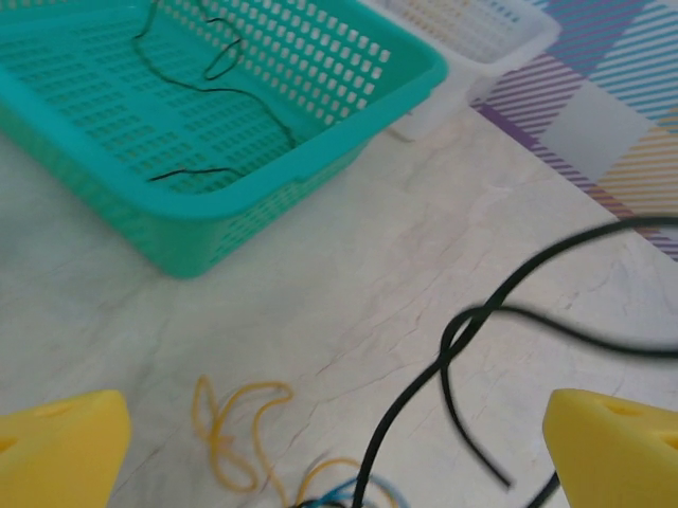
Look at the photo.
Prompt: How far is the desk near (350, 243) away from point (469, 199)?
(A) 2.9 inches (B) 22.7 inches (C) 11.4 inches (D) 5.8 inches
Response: (D) 5.8 inches

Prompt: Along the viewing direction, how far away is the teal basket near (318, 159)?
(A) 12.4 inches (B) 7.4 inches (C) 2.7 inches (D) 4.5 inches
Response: (B) 7.4 inches

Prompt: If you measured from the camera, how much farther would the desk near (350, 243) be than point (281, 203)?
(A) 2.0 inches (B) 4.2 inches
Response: (A) 2.0 inches

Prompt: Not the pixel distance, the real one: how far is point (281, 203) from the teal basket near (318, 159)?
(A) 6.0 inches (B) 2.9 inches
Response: (B) 2.9 inches

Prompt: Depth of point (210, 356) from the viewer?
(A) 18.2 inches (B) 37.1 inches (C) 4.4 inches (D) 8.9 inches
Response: (D) 8.9 inches

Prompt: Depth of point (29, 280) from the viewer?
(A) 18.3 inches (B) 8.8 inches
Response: (B) 8.8 inches

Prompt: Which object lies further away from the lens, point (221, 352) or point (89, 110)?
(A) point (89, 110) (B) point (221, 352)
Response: (A) point (89, 110)

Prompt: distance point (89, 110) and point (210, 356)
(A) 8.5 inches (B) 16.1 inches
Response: (A) 8.5 inches

